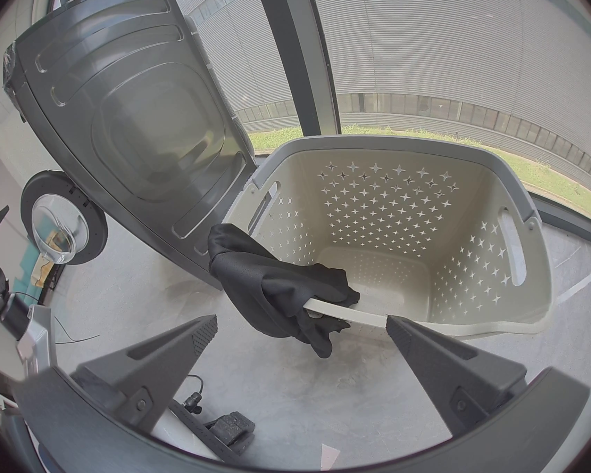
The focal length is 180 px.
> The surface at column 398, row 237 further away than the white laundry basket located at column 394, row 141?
Yes.
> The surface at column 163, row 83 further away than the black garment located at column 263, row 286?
Yes.
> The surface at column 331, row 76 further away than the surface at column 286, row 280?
Yes.
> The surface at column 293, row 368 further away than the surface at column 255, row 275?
Yes.
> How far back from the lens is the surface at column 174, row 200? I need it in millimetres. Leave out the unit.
355
